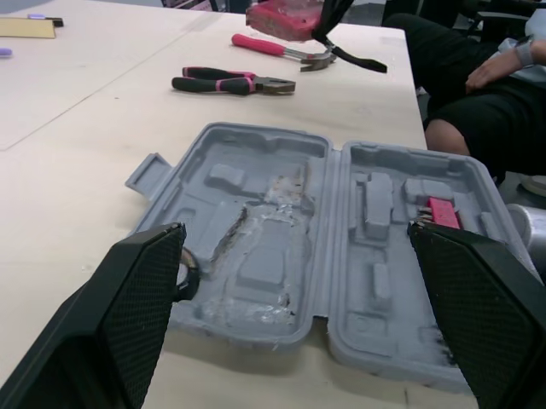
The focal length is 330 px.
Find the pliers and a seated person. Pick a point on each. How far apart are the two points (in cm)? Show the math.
Pliers: at (231, 83), depth ≈ 40.9 cm
Seated person: at (478, 76), depth ≈ 87.4 cm
Gap in the image plane ≈ 63.4 cm
Depth gap = 87.4 − 40.9 = 46.5 cm
Straight-line distance = √(gap in the image plane² + depth gap²) = √(63.4² + 46.5²) = 78.6 cm
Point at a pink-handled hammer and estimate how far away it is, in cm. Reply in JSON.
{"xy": [273, 49], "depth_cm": 52.6}
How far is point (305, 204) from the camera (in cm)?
25.1
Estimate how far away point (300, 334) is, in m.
0.160
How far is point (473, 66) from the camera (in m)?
0.913
